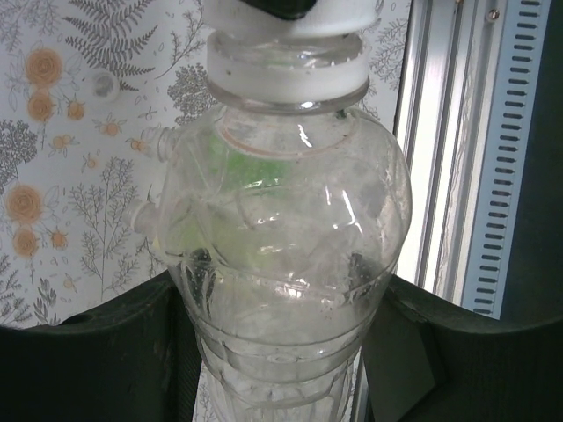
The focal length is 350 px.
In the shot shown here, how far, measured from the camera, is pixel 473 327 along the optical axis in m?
0.066

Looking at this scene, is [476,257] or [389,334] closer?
[389,334]

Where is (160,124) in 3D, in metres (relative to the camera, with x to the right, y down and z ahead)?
(-0.123, -0.091, 0.358)

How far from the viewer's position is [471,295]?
34.9 cm

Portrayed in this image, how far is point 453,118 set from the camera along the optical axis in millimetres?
343

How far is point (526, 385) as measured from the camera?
0.145 ft

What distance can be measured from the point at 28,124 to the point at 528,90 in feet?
1.695

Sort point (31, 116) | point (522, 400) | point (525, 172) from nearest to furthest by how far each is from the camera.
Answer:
point (522, 400) → point (525, 172) → point (31, 116)

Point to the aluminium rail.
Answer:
(440, 132)

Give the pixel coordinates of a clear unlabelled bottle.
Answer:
[290,238]

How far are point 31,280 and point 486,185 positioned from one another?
0.492 meters

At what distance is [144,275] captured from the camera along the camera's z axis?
0.366 m

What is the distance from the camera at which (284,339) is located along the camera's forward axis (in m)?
0.069

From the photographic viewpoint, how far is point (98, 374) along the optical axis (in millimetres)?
61

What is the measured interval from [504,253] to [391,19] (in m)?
0.261

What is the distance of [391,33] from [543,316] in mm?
324

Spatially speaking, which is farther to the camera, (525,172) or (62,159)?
(62,159)

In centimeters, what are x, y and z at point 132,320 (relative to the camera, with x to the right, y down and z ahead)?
(-3.2, 2.4, 7.5)

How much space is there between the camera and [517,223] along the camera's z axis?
344 mm
